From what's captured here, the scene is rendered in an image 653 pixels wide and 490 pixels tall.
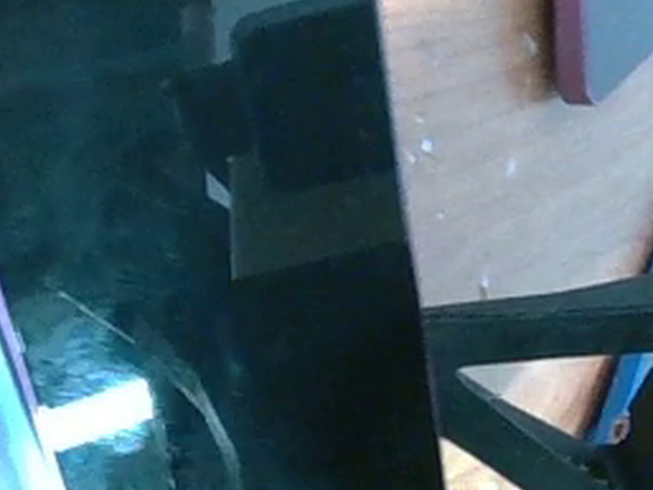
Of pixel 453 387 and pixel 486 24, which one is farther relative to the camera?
pixel 486 24

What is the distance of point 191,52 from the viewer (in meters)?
0.12

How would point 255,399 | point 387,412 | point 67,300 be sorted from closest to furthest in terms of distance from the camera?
point 67,300 → point 255,399 → point 387,412

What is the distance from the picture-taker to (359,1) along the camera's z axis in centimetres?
14.0

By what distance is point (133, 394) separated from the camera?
0.12m

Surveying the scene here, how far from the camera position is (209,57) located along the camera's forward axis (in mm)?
120

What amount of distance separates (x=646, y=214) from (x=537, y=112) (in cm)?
10.6

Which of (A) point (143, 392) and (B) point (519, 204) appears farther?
(B) point (519, 204)

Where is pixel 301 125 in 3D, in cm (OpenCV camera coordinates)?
(-0.4, -1.6, 13.4)

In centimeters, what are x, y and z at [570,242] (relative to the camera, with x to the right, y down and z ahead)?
(6.5, -0.1, 28.6)

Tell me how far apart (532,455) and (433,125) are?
69 millimetres

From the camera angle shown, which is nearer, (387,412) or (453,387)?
(387,412)

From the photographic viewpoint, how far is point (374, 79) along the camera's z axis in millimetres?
145

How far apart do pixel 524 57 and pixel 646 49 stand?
64 mm

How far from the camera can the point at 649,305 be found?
0.19 meters

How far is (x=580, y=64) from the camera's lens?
0.823ft

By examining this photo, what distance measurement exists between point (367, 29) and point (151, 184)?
4.4cm

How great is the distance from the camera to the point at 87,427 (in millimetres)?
112

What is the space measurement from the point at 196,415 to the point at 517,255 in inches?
5.64

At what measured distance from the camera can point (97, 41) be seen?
0.347 ft

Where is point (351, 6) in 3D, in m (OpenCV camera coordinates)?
(0.003, -0.033, 0.139)

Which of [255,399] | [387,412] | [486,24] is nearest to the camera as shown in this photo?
[255,399]

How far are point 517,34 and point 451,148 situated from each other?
0.135ft
